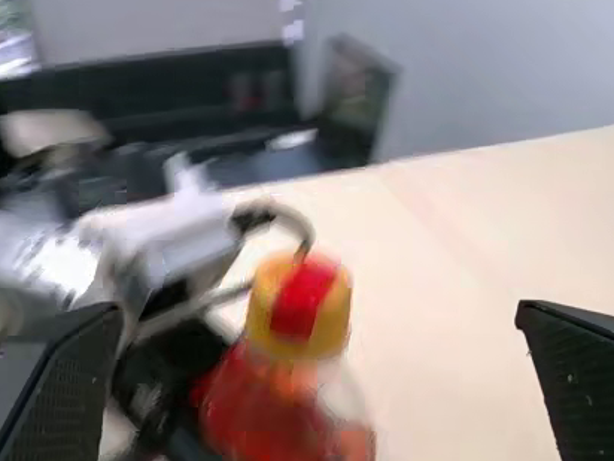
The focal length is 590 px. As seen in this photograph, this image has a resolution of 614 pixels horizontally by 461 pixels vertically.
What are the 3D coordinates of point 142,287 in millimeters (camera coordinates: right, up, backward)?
(-68, -24, -239)

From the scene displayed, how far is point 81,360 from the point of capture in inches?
3.10

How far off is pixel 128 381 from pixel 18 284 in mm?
63

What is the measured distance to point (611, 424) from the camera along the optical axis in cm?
7.9

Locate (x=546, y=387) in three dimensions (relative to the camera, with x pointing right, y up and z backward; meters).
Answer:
(0.039, -0.026, -0.097)

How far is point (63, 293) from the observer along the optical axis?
0.781 feet

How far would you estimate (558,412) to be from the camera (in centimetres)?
9.4

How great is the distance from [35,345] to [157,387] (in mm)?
172

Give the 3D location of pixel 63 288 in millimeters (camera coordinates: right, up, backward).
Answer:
(-102, -24, -239)

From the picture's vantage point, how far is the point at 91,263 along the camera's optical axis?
24.6cm

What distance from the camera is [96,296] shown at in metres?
0.239

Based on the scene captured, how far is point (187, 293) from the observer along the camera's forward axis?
0.260 metres

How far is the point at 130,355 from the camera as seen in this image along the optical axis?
253 millimetres

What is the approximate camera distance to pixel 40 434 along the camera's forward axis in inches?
2.54
